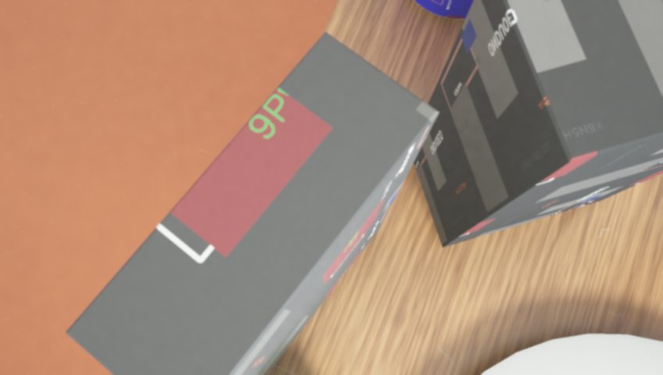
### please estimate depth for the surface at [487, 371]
291 mm.

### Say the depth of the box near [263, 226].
134 mm.

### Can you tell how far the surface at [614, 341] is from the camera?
294 mm.

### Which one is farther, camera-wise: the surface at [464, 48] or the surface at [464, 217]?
The surface at [464, 217].

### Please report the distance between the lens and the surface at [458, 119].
230 mm.

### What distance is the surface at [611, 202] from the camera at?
328 mm.

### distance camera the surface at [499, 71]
178 mm.

